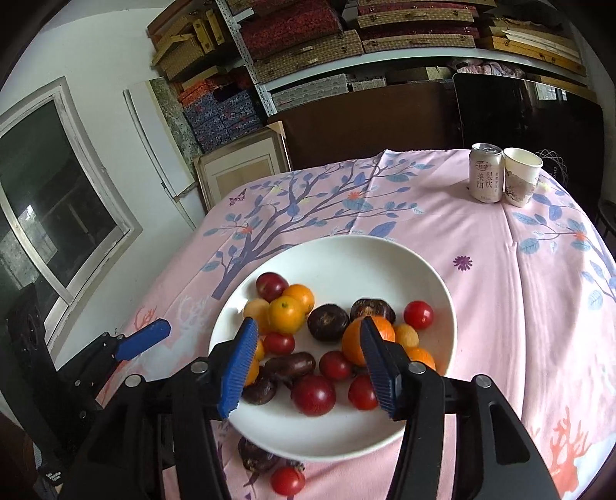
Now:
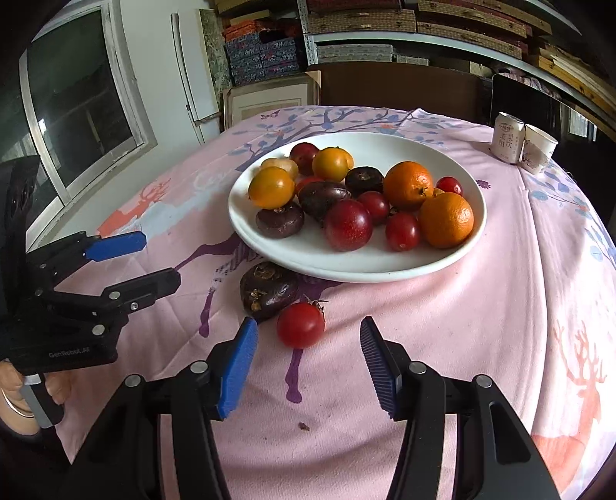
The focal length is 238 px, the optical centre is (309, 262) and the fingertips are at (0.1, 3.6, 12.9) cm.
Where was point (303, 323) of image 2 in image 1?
[288, 483]
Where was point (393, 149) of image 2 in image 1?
[357, 256]
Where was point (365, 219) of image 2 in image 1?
[326, 391]
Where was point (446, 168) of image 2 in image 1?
[416, 275]
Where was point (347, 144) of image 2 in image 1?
[310, 260]
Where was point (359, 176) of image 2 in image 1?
[320, 321]
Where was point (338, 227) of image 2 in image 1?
[303, 404]
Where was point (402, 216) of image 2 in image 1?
[362, 381]
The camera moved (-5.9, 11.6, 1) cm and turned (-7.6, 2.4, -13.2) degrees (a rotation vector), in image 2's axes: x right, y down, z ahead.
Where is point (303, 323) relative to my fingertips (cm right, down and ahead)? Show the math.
In image 1: (288, 483)
Lens distortion: too large to triangulate
Estimated depth ≈ 13.9 cm
Right of the camera = (x − centre x) × depth ÷ focal length = (303 − 309) × 13.9 ÷ 238 = -0.4 cm
Down from the camera = (y − centre y) × depth ÷ focal length = (323 − 262) × 13.9 ÷ 238 = 3.6 cm
Offset = (right, down, depth) − fingertips = (-0.4, 3.6, 13.9) − (0.1, 3.6, 12.9) = (-0.5, 0.0, 1.0) cm
Is that point where the fingertips would close? maybe
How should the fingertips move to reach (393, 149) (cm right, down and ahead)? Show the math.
In image 1: (357, 256)
Lens distortion: too large to triangulate
Estimated depth ≈ 28.0 cm
Right of the camera ≈ 11.3 cm
Down from the camera ≈ -15.2 cm
Offset = (right, down, depth) − fingertips = (11.3, -15.2, 28.0) − (0.1, 3.6, 12.9) = (11.2, -18.8, 15.1) cm
Is that point where the fingertips would close? no
